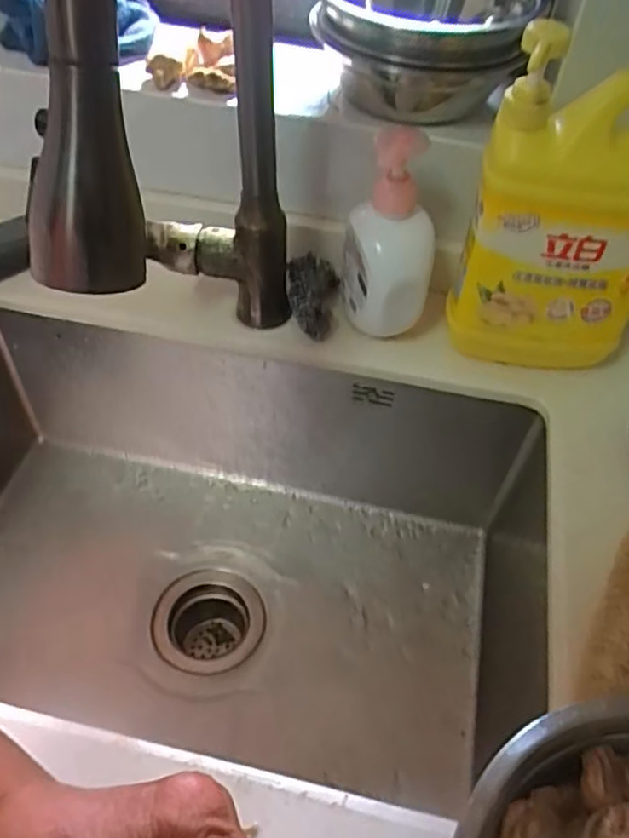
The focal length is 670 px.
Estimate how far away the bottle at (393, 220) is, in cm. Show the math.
Opposite edges: (398, 126), (381, 339)
Physical span ≈ 17.8 cm
Span in pixels = √((398 - 381)² + (339 - 126)²) = 214 px
Distance = focal length · physical span / span in pixels = 670 · 17.8 / 214 = 55.7 cm
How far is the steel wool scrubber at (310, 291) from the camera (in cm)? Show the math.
Opposite edges: (312, 253), (312, 339)
Physical span ≈ 8.0 cm
Span in pixels = 339 - 253 = 86 px
Distance = focal length · physical span / span in pixels = 670 · 8.0 / 86 = 62.3 cm
